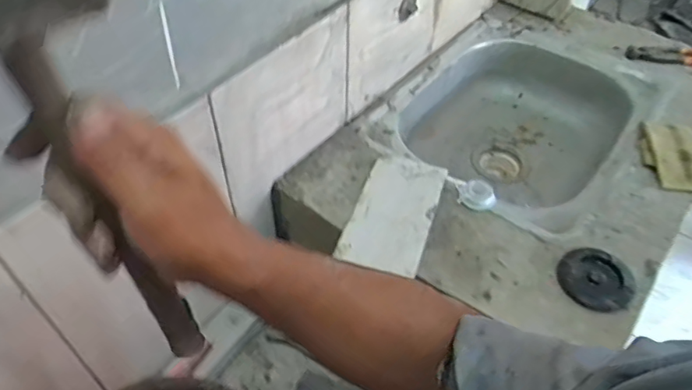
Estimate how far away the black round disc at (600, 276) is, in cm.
67.9
